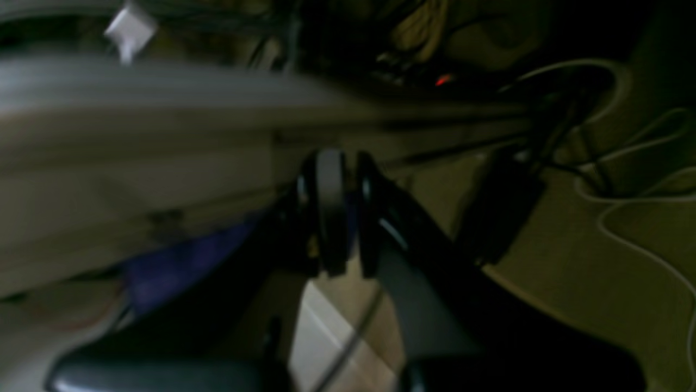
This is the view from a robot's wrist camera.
Input: Can you tell me whether point (582, 250) or point (648, 186) is closer to the camera?
Output: point (648, 186)
Input: Would you say point (645, 311) lies more than 1000 millimetres from where the camera is?
Output: no
Input: How far does the camera sit from point (580, 265)? Give it in millimetres. Digits only.
Output: 528
Input: what is distance of point (610, 213) to the camera
Give it in millimetres. Digits only.
Output: 483
Input: Depth to point (578, 262), please. Give it in millimetres. Digits only.
Output: 529
Input: Compute the depth of point (624, 159) in camera coordinates. Give it in millimetres. Digits only.
Output: 457
Input: Estimate how far point (582, 250) lies from point (645, 311) in the physical scene. Give it in millimetres. Digits only.
Output: 126
